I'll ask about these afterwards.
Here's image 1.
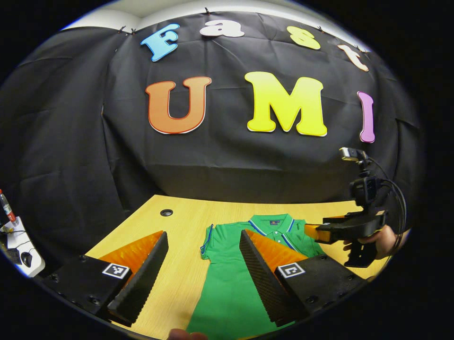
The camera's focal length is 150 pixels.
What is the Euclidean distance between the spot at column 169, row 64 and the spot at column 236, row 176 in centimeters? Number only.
66.1

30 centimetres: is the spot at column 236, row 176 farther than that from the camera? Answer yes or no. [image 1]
Yes

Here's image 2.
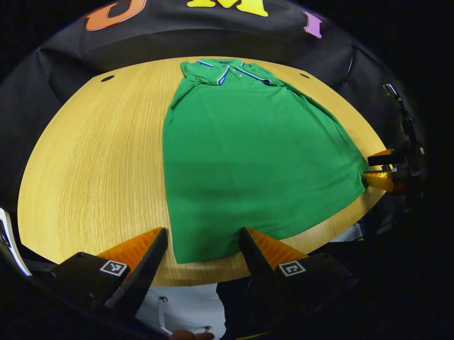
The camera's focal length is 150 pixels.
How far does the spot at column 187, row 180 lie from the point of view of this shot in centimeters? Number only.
15.4

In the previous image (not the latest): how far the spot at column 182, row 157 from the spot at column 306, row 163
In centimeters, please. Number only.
51.4

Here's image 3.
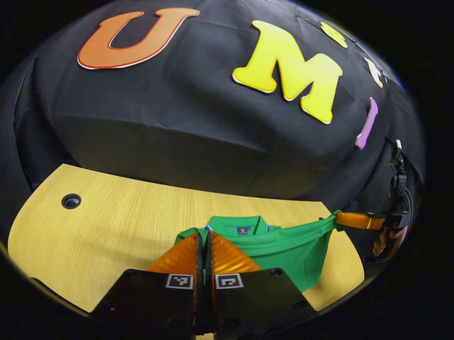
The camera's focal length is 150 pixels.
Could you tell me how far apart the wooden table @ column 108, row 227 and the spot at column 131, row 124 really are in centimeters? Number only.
25.3

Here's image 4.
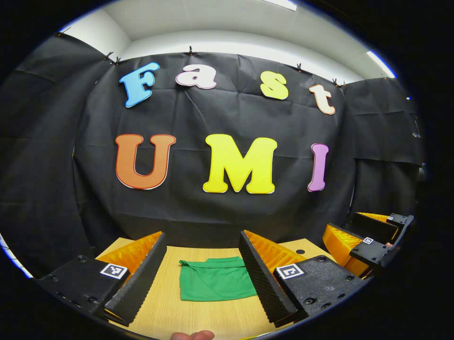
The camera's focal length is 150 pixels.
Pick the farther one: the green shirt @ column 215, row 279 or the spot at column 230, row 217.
spot at column 230, row 217

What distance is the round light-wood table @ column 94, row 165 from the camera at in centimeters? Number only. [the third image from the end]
14.4

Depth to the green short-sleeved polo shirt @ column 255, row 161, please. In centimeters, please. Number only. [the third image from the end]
18.0

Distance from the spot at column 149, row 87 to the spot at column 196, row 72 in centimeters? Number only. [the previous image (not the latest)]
10.4

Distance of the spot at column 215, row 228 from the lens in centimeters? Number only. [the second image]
13.5

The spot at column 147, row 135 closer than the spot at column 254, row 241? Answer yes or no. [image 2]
No

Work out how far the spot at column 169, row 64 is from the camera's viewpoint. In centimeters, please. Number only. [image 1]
49.1

